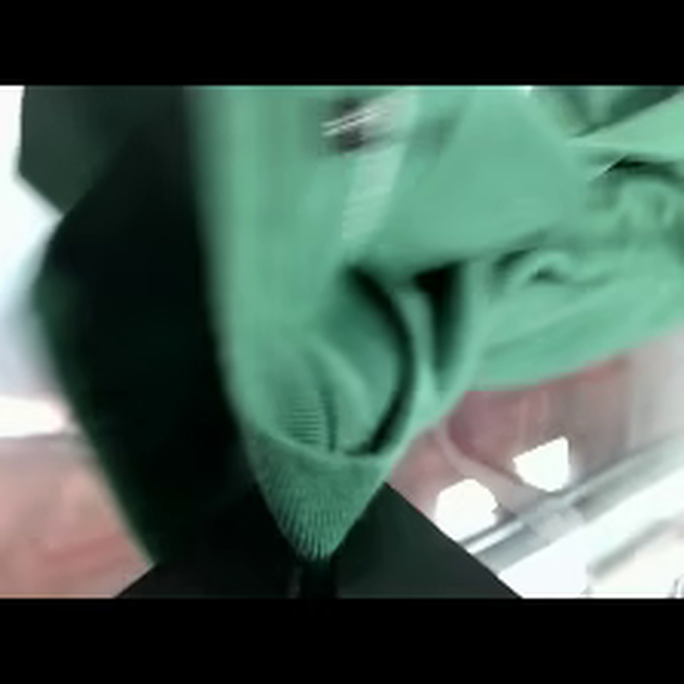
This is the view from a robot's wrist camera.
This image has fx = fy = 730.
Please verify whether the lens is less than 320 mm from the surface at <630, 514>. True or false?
false
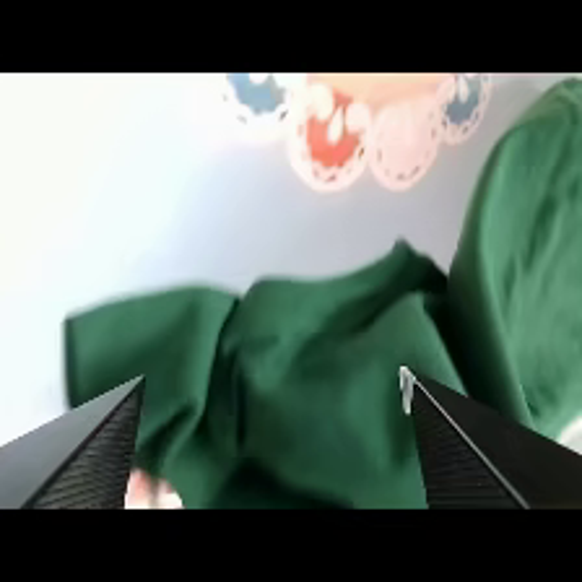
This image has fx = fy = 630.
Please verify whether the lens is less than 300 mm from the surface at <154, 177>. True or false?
true
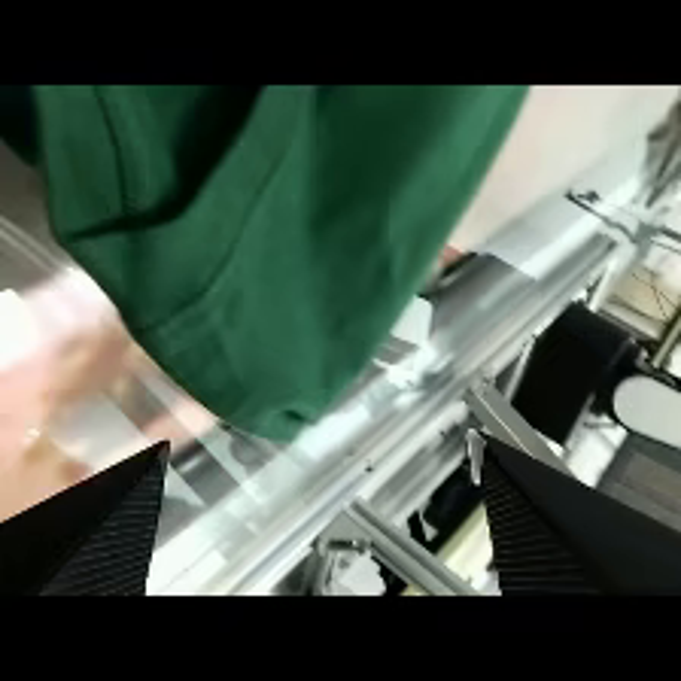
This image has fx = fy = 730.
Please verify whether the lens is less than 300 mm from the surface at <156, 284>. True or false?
true
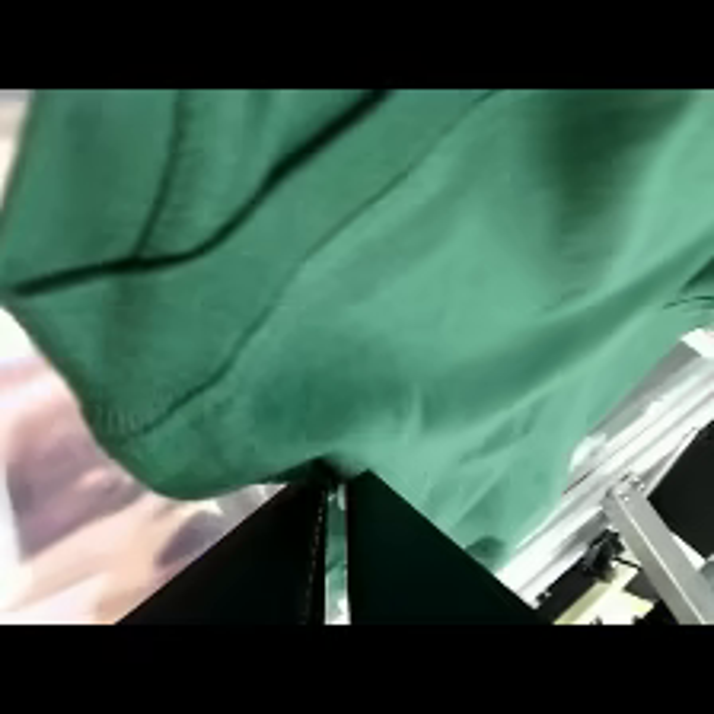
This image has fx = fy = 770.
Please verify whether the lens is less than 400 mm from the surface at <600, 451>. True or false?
false
